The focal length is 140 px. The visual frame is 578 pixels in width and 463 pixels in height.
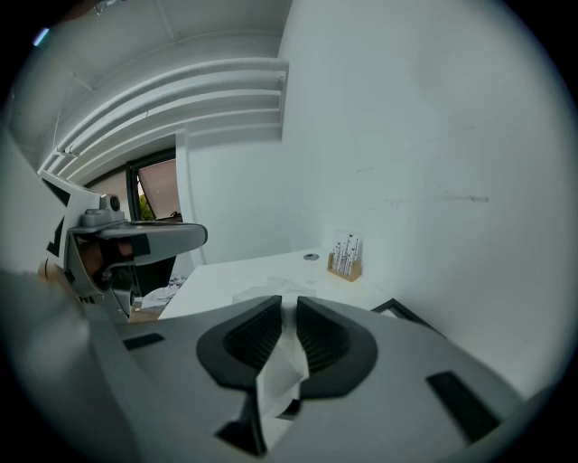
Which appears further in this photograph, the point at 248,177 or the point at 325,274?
the point at 248,177

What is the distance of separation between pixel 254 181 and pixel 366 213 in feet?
3.505

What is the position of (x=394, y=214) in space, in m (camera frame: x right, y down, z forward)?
(0.229, -0.033, 0.259)

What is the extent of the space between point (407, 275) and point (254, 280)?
1.413 ft

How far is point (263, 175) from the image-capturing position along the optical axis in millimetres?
1191

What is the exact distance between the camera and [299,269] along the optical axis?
19.17 inches

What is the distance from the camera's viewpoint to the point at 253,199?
1207 millimetres

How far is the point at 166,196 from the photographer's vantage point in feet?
3.992

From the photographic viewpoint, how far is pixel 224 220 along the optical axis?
1170 millimetres

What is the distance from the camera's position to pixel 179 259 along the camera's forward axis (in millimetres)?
1266

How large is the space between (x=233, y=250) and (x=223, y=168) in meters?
0.757

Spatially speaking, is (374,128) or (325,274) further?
(325,274)

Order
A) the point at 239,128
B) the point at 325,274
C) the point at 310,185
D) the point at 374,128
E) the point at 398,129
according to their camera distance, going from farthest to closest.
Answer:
the point at 239,128, the point at 310,185, the point at 325,274, the point at 374,128, the point at 398,129

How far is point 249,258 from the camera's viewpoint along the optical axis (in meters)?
1.299

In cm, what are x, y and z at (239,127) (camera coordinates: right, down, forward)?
(-47.0, -95.0, 104.2)

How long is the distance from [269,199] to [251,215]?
0.741 feet

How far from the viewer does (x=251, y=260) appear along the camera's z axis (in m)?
0.577

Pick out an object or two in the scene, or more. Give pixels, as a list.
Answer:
- tissue [282, 371]
